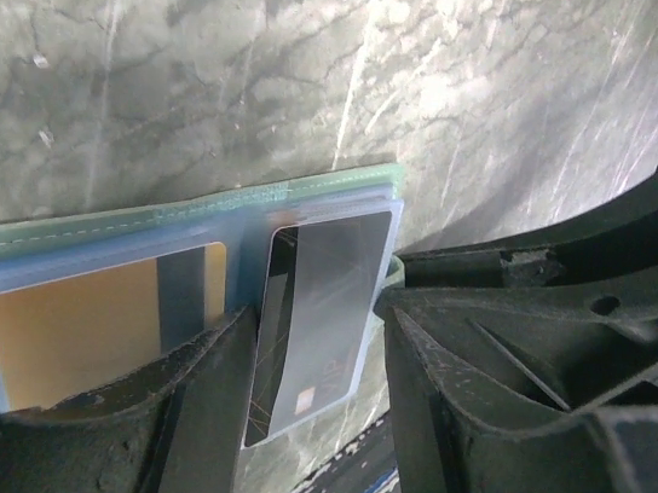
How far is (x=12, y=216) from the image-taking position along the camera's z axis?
0.103m

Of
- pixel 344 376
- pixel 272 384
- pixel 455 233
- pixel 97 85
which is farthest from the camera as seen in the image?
pixel 455 233

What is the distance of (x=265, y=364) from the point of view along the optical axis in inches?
6.19

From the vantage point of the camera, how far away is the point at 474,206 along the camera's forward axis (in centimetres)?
24.7

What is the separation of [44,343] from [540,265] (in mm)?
170

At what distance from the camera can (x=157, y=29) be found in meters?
0.109

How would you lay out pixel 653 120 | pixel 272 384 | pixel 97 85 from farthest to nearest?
pixel 653 120 → pixel 272 384 → pixel 97 85

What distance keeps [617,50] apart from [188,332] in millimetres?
317

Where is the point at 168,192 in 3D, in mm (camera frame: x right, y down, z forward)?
(-42, -14, 126)

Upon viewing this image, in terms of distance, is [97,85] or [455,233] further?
[455,233]

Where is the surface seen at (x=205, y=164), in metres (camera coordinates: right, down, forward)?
(-0.034, -0.022, 0.130)

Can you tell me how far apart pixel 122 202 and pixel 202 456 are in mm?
64

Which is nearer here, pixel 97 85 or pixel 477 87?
pixel 97 85

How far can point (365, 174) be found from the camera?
0.574ft

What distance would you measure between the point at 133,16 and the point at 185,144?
31mm

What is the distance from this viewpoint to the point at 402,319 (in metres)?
0.132

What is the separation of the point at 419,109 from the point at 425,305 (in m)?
0.076

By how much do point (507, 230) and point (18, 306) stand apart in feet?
0.845

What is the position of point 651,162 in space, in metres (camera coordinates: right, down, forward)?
(0.333, -0.087, 0.480)

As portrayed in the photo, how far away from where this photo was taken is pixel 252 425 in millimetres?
166

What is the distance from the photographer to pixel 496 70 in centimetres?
21.2

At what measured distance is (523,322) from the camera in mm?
170

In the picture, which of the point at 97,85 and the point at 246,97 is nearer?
the point at 97,85
